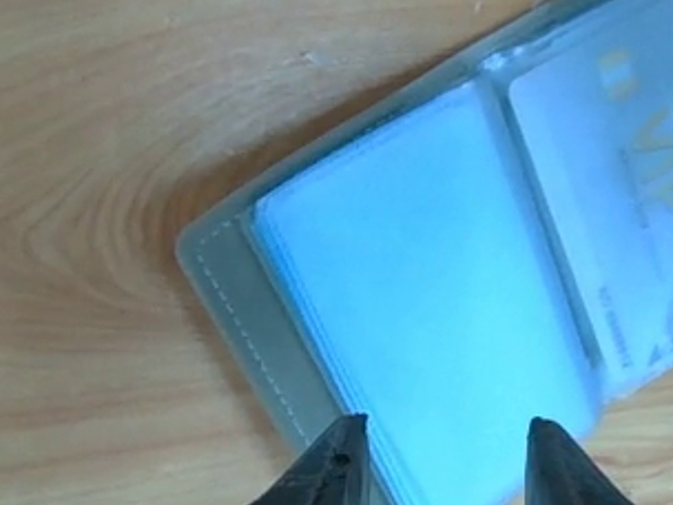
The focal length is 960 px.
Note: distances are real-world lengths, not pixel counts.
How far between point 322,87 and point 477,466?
9.3 cm

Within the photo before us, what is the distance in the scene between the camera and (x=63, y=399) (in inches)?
7.88

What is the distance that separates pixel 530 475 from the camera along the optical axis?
0.127 metres

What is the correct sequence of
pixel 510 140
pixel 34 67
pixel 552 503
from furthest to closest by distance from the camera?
pixel 510 140 > pixel 34 67 > pixel 552 503

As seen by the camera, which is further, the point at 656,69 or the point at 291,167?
the point at 656,69

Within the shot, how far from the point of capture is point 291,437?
0.203m

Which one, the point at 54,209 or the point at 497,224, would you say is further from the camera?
the point at 497,224

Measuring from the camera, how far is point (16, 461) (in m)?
0.200

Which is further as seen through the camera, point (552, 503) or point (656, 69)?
point (656, 69)

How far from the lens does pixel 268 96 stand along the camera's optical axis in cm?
20.0

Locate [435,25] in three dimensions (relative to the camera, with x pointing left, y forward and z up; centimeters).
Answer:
(-2.2, 20.9, 4.9)

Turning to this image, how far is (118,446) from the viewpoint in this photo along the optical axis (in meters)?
0.207

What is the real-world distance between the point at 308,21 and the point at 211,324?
6.6 centimetres

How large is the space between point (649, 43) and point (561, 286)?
0.059 meters

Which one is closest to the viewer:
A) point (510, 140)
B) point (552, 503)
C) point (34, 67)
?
point (552, 503)

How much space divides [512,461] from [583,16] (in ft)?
0.342

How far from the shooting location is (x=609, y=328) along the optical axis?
0.232 m

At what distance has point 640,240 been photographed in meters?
0.228

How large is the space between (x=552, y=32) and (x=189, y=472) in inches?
4.94

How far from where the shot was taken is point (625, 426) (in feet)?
0.845

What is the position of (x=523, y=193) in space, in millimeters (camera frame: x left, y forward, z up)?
(-42, 213, 13)

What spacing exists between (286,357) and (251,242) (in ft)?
0.081

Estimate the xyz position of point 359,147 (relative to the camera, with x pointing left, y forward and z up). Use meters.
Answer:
(-0.005, 0.196, 0.021)
